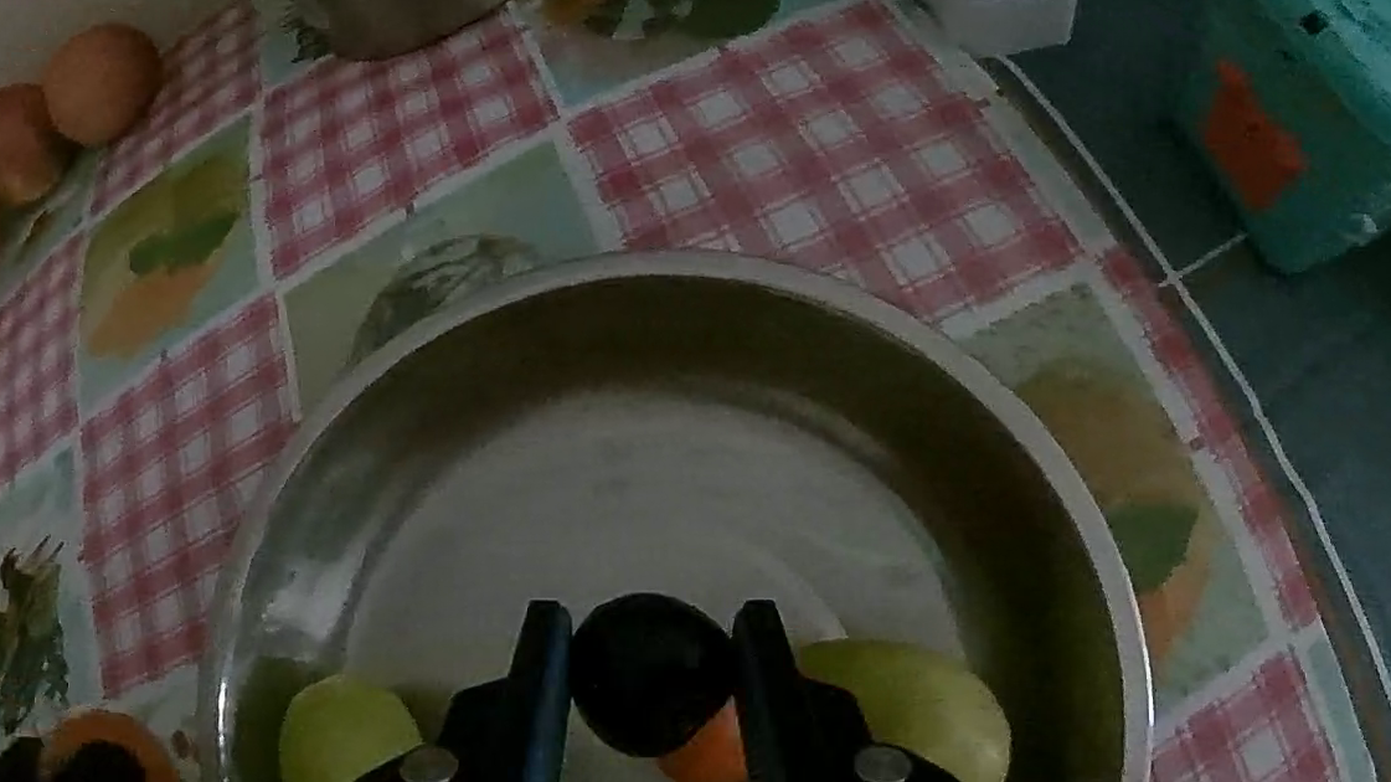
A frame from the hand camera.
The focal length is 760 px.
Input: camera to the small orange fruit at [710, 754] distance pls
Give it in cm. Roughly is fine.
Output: Depth: 15 centimetres.
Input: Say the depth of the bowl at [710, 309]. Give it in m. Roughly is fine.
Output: That's 0.19 metres.
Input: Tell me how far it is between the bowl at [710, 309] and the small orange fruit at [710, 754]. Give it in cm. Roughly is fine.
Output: Straight line: 10 centimetres.
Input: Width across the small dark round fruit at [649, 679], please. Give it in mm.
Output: That'd be about 26 millimetres.
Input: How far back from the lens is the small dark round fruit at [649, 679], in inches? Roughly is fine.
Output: It's about 4 inches away.
